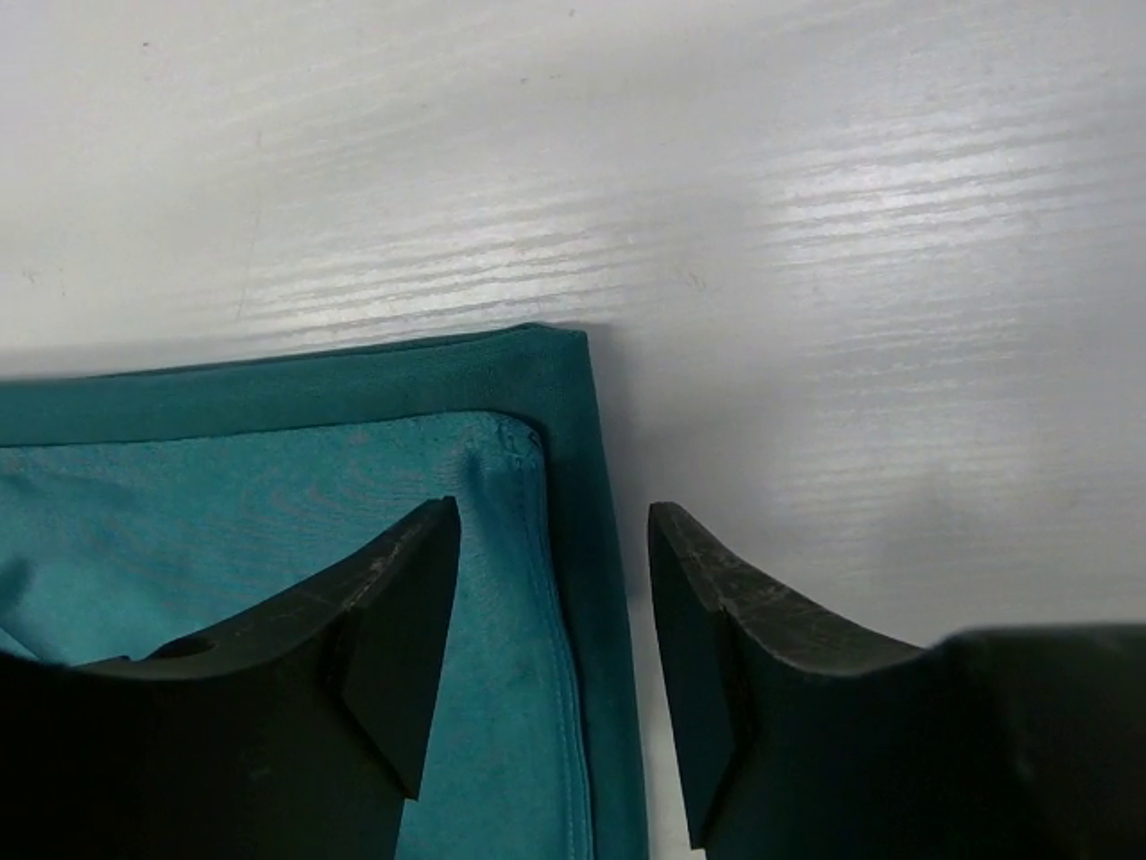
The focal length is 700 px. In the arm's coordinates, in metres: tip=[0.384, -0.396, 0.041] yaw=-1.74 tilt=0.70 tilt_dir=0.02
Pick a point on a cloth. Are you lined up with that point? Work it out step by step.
Cloth: pixel (527, 371)
Going straight down, the gripper lands at: (566, 492)
Gap right in the picture ≈ -0.008 m
Gap up in the picture ≈ 0.028 m
Picture right, in the arm's axes = (cos(yaw), sin(yaw)) = (cos(-1.74), sin(-1.74)) = (-0.168, -0.986)
Picture up, in the arm's axes = (-sin(yaw), cos(yaw)) = (0.986, -0.168)
Move = gap right · picture right + gap up · picture up = -0.008 · (-0.168, -0.986) + 0.028 · (0.986, -0.168) = (0.029, 0.003) m
Goal = tip + move = (0.384, -0.396) + (0.029, 0.003) = (0.413, -0.393) m
Length of the move = √(0.029² + 0.003²) = 0.029 m
Lined up (within 0.02 m)? 0.029 ≥ 0.02, so no
